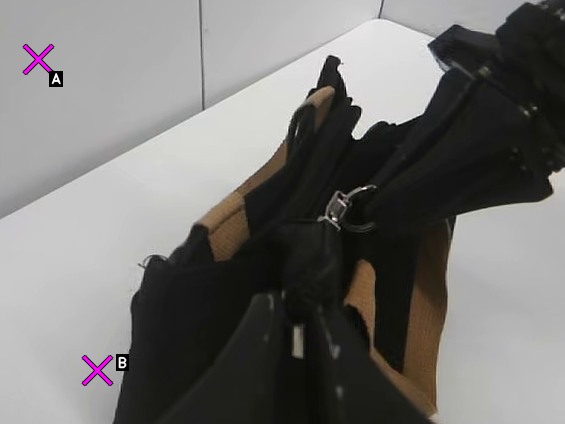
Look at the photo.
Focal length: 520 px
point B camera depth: 39.3 centimetres
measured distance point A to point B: 25.7 centimetres
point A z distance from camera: 43.8 centimetres
